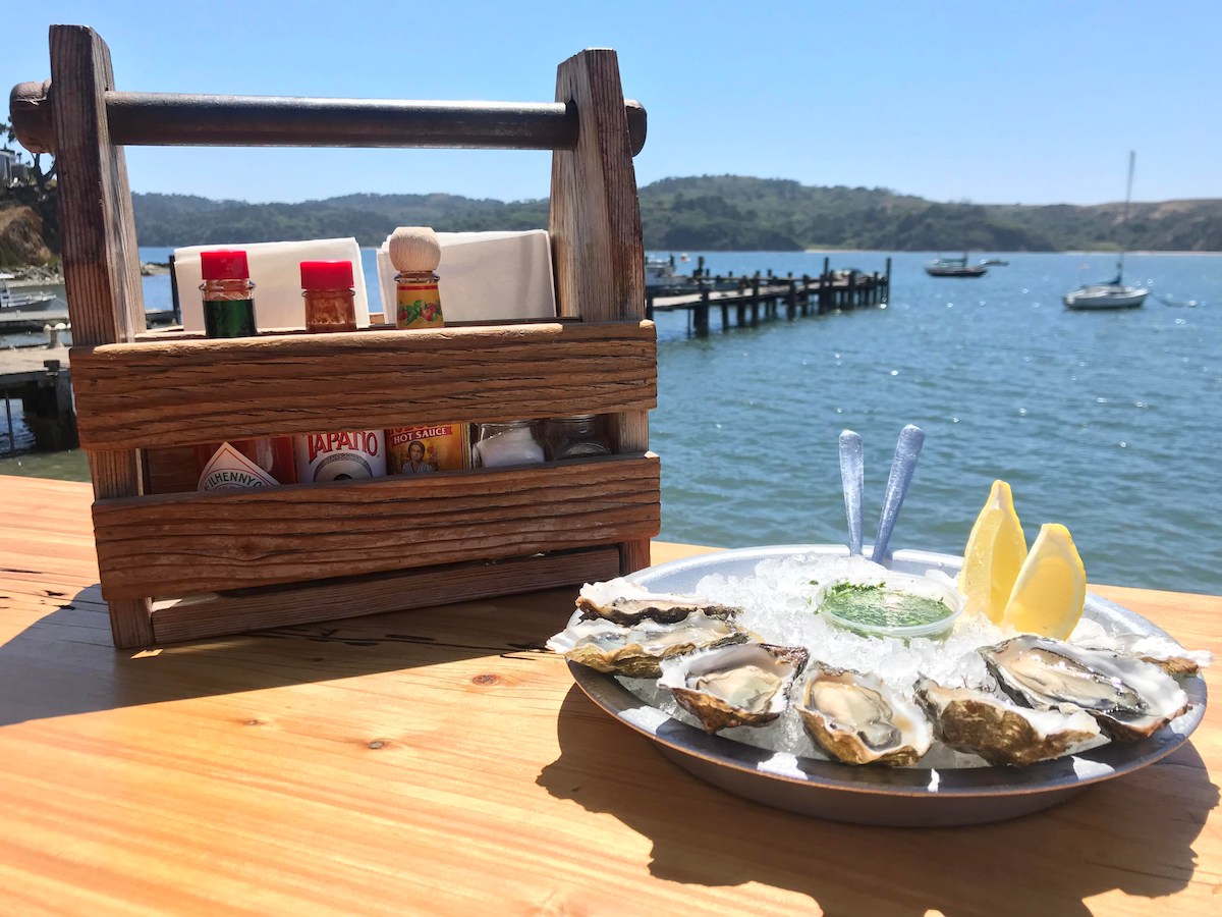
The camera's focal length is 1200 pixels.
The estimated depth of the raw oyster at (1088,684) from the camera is 0.478 m.
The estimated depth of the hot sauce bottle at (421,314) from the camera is 0.690 m.
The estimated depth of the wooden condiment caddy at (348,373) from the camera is 0.646 m.
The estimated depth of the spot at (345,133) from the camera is 0.681 m.
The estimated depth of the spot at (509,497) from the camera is 0.694 m.
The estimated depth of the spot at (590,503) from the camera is 0.707 m.
